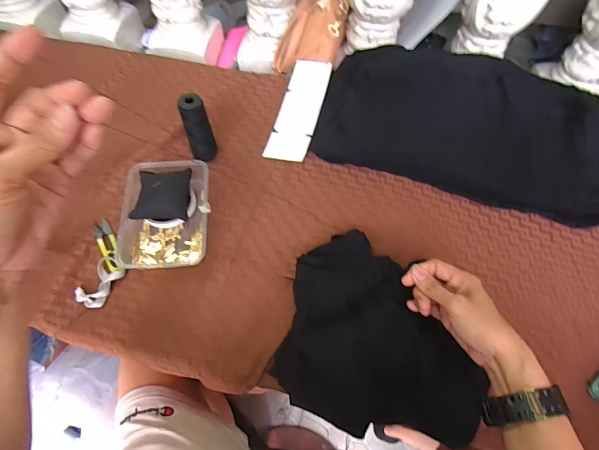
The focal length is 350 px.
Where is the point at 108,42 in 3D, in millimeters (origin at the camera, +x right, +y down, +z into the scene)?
(-421, -403, 777)

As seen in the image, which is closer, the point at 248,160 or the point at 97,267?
the point at 97,267

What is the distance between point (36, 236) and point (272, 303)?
30.3 cm

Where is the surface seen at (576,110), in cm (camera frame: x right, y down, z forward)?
(47.4, -19.6, 60.3)

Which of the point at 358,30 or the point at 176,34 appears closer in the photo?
the point at 358,30

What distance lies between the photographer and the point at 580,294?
19.80 inches

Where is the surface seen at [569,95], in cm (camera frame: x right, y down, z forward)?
(47.8, -22.9, 62.3)

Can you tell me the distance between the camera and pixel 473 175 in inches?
22.98

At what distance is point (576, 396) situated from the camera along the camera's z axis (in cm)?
43.5

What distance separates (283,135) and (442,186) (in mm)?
285

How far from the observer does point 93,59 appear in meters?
0.67

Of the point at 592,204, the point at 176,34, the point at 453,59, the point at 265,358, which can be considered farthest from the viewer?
the point at 176,34

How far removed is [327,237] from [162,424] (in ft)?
1.21

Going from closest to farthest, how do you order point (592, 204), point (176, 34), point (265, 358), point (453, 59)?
point (265, 358) < point (592, 204) < point (453, 59) < point (176, 34)

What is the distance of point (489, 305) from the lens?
14.51 inches

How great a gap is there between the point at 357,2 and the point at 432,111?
0.761ft

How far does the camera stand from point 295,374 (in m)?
0.43

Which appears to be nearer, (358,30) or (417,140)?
(417,140)

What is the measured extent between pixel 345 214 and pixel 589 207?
370 mm

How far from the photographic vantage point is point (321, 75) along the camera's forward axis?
0.67m

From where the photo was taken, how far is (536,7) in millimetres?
563

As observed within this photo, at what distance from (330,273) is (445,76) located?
0.43 m

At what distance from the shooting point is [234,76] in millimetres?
687
